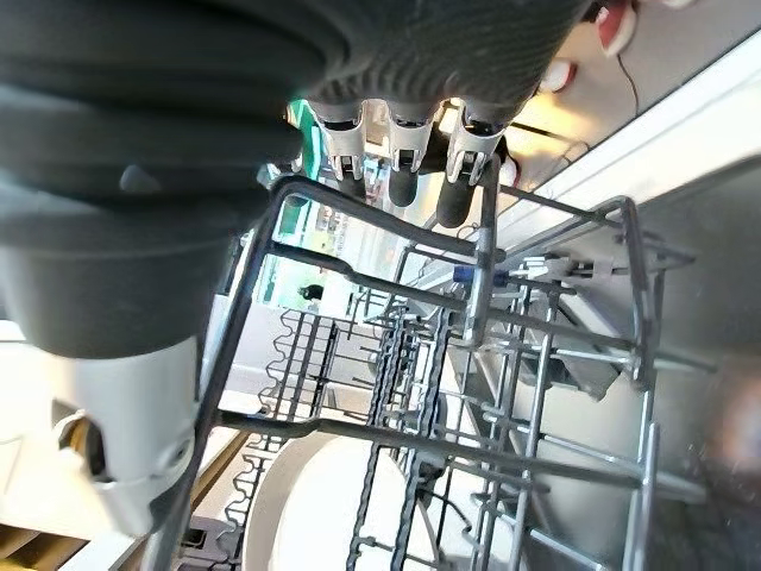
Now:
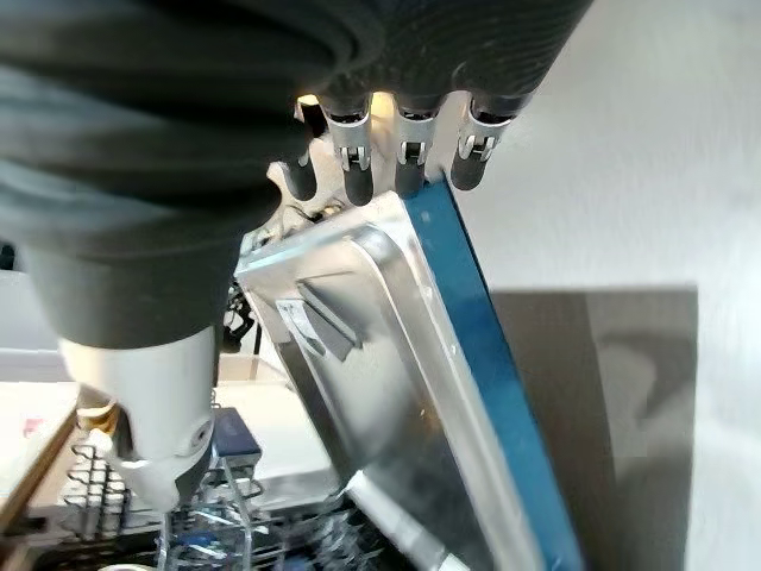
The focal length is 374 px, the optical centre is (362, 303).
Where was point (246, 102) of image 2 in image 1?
on the gripper
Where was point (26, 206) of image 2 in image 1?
moved
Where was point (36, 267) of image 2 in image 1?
moved
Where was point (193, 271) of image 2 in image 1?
on the gripper
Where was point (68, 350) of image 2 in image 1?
on the gripper
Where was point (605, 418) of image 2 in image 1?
out of view
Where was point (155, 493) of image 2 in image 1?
moved
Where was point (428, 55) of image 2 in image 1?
on the gripper
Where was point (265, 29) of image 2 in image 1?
on the gripper
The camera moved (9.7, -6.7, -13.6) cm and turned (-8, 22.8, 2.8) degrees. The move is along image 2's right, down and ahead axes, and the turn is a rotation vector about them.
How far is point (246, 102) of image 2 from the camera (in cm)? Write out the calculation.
In image 1: it moves with the camera, so can't triangulate
Depth ~ 5.3 cm
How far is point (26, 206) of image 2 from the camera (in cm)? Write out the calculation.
In image 1: it moved, so can't triangulate
Depth ~ 5.2 cm
